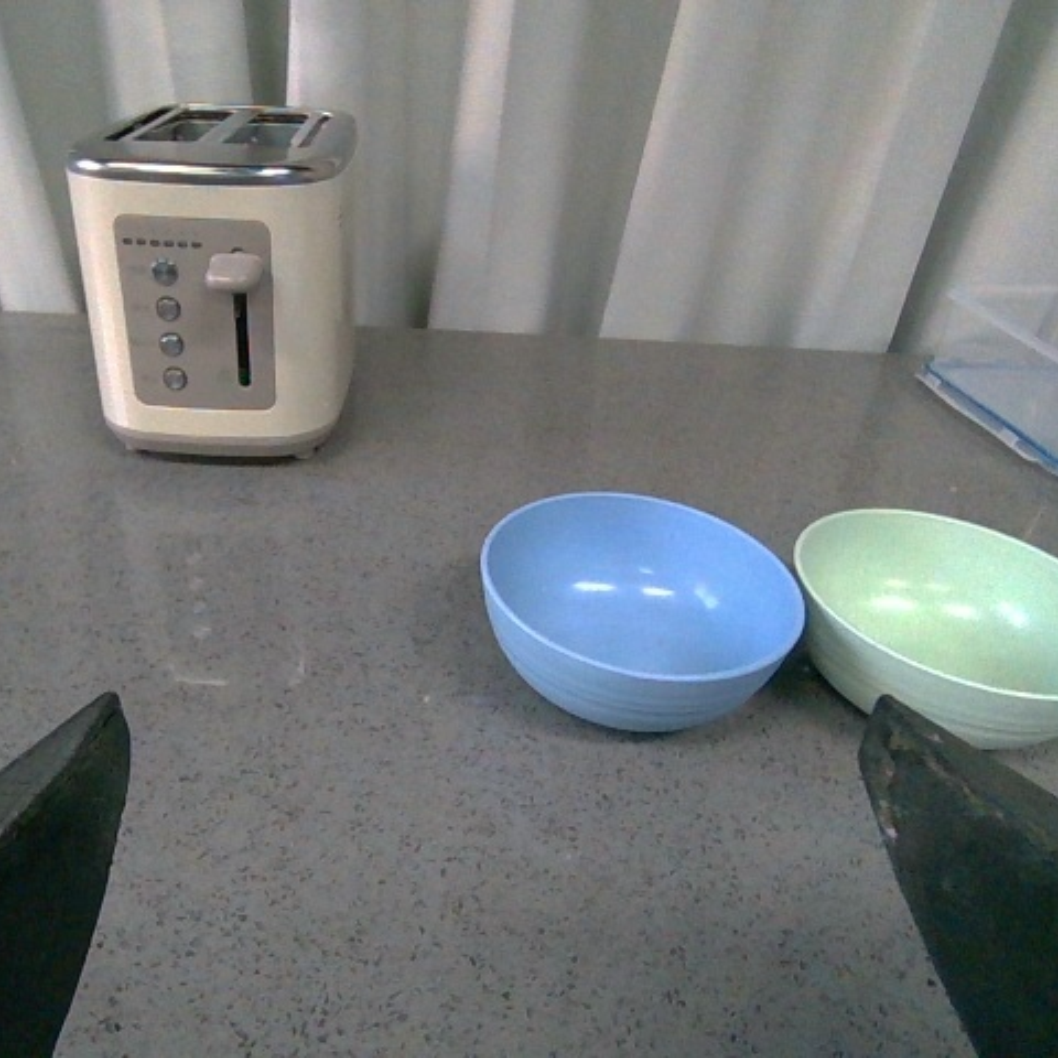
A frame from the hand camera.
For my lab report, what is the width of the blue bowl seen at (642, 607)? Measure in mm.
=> ~127 mm
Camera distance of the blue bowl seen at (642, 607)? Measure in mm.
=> ~414 mm
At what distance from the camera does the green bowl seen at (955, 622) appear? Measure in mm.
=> ~412 mm
